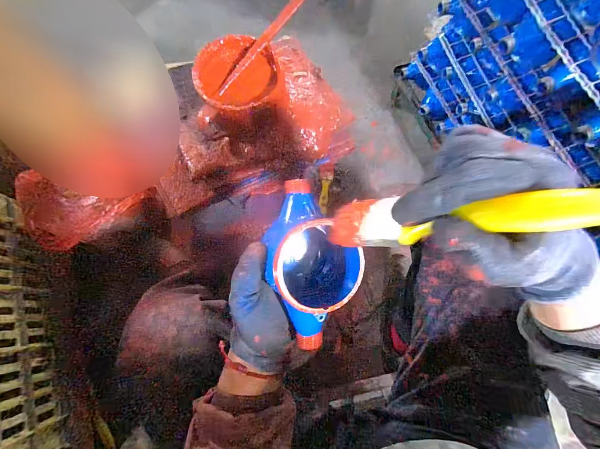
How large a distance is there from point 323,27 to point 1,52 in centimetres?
91.7

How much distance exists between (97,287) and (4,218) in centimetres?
23.5

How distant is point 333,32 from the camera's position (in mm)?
1080

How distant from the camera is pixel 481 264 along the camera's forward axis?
0.162 m

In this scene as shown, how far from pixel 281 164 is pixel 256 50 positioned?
0.622 ft

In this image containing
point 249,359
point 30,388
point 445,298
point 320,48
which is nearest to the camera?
point 249,359

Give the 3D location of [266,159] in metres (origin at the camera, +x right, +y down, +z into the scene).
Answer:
(-0.062, -0.119, 0.552)

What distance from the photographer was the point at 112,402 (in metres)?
0.692

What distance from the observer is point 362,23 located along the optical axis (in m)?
1.049

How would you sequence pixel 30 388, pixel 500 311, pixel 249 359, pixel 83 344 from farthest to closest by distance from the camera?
pixel 83 344, pixel 30 388, pixel 500 311, pixel 249 359

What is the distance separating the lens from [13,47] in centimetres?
69.0

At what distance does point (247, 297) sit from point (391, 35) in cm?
107.1

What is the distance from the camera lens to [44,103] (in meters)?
0.765

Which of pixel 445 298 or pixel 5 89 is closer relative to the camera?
pixel 445 298

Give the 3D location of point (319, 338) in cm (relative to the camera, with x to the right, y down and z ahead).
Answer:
(1.9, 11.3, 29.9)

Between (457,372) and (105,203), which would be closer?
(457,372)

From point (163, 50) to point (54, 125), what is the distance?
0.790 metres

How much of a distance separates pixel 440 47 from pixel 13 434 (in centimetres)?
104.5

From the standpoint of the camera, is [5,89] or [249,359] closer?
[249,359]

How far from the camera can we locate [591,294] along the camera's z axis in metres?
0.222

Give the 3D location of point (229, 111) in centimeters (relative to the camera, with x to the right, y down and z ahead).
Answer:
(-10.9, -17.6, 46.9)

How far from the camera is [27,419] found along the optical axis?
19.72 inches

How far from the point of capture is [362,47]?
1.041 m
